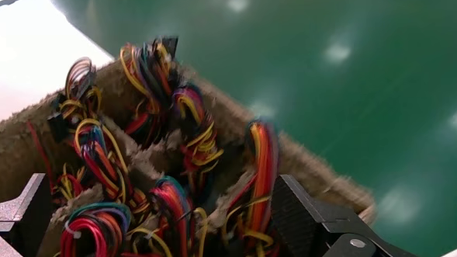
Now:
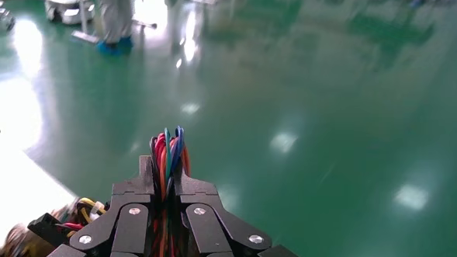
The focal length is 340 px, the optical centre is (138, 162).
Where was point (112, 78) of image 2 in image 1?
out of view
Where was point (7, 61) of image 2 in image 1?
out of view
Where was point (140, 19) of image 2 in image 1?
out of view
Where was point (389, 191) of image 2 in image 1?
out of view
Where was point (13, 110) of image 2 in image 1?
out of view
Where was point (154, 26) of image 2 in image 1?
out of view
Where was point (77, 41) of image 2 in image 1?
out of view
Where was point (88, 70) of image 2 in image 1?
out of view
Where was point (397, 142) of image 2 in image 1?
out of view
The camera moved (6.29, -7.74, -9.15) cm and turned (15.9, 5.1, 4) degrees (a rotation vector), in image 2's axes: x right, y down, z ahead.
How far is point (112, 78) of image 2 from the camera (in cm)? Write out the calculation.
Match in image 1: out of view, so can't triangulate
Estimated depth ~ 290.2 cm
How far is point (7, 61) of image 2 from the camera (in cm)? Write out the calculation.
Match in image 1: out of view, so can't triangulate
Estimated depth ~ 331.4 cm
